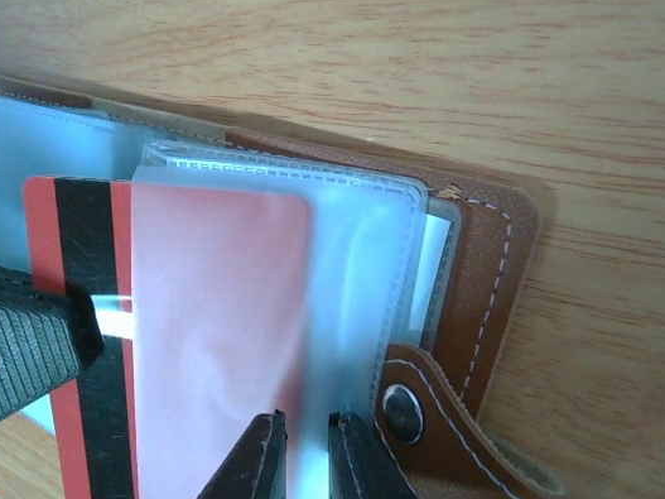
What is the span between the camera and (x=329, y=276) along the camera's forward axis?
83mm

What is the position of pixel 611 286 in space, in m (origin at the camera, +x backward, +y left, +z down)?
(-0.072, -0.039, 0.005)

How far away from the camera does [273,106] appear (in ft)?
0.307

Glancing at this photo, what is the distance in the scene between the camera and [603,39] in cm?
6.6

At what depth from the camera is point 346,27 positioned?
0.274ft

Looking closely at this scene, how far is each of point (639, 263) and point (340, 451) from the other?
51mm

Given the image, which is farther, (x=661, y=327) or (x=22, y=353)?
(x=22, y=353)

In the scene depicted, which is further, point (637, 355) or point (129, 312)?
point (129, 312)

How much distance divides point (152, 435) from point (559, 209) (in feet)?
0.298

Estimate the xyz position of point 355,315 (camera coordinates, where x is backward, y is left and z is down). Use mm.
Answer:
(-83, -4, 11)

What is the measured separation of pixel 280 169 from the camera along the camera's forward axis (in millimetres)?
84

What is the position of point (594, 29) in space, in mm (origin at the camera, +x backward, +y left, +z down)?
(-67, -34, -28)

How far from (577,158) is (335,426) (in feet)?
0.189

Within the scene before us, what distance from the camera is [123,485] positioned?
10.9cm

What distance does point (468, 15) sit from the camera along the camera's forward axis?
7.4cm

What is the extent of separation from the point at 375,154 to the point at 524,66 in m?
0.026

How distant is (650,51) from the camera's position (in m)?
0.064

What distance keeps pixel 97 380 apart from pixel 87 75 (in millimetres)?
73

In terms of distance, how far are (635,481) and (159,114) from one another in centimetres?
11.1

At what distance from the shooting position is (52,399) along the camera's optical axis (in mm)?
103

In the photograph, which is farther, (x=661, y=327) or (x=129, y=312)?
(x=129, y=312)
